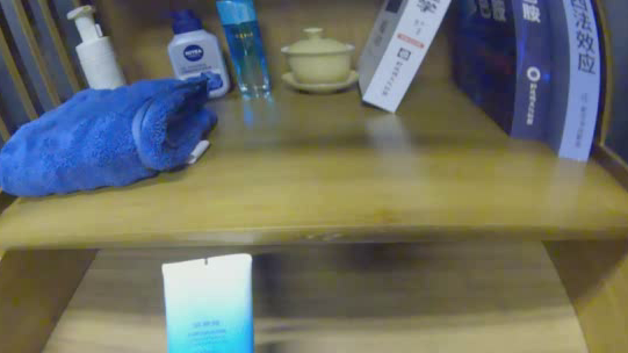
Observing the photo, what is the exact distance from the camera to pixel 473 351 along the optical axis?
0.248m

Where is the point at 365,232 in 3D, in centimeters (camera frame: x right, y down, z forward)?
(2.9, 3.4, 20.9)

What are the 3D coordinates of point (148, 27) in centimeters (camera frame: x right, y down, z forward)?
(-20.3, -25.0, 45.3)

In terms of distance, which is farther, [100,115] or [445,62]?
[445,62]

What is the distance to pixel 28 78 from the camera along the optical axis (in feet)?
0.980

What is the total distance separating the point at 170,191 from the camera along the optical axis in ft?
0.831

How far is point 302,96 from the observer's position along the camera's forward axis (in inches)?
17.05

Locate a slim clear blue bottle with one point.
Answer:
(244, 44)

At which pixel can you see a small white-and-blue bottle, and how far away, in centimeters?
(195, 53), 41.6 centimeters

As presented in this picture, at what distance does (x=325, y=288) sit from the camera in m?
0.312

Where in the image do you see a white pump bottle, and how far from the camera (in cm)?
(96, 50), 36.9 cm

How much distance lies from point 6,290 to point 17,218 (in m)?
0.069

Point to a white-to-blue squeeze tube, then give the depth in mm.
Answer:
(208, 344), 123 mm

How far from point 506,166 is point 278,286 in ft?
0.742

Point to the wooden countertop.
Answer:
(323, 180)

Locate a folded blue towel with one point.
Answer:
(102, 137)

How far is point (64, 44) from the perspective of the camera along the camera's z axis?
0.356 metres

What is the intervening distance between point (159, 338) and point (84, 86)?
35.3cm

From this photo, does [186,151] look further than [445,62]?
No

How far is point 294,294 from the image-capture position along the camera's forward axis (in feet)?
1.002

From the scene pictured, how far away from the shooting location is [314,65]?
40.0 centimetres

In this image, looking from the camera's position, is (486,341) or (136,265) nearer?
(486,341)

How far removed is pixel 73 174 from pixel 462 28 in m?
0.426
